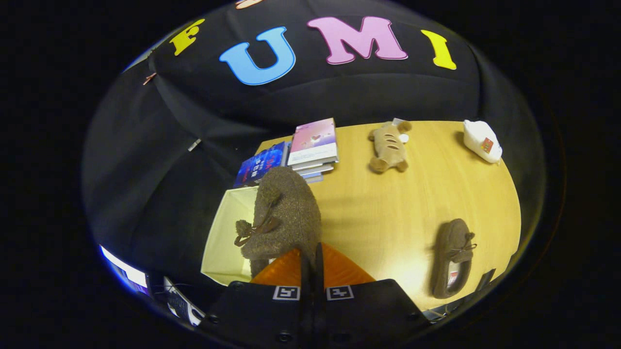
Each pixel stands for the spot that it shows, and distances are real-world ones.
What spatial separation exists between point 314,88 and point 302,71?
107mm

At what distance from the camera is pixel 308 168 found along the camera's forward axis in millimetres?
502

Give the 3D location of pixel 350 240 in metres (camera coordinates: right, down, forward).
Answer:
(0.092, 0.175, 0.377)

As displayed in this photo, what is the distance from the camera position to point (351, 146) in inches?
23.59

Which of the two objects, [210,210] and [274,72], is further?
[210,210]

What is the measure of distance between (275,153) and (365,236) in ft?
1.53

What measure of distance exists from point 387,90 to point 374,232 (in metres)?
0.65

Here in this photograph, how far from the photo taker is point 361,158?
1.781ft

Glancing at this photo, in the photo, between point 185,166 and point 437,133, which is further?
point 185,166

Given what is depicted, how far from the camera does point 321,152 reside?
480 millimetres

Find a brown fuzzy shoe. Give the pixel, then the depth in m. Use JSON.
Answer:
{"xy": [284, 213], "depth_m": 0.153}

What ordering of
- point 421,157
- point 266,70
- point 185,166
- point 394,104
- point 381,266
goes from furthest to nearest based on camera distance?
1. point 185,166
2. point 394,104
3. point 266,70
4. point 421,157
5. point 381,266

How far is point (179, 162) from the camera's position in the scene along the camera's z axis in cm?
72.9

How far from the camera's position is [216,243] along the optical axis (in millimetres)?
328

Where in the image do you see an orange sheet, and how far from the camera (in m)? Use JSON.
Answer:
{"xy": [339, 271], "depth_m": 0.089}

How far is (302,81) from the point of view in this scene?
56.2 cm

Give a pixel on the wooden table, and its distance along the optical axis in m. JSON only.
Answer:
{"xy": [388, 208], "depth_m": 0.394}

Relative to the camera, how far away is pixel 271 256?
127 millimetres

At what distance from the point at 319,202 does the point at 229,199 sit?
0.27 metres

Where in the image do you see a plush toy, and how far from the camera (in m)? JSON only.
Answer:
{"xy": [388, 145], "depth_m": 0.447}

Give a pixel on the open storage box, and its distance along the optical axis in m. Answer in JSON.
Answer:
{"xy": [220, 243], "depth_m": 0.343}

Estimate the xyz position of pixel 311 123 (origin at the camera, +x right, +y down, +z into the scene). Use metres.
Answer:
(-0.013, -0.275, 0.631)
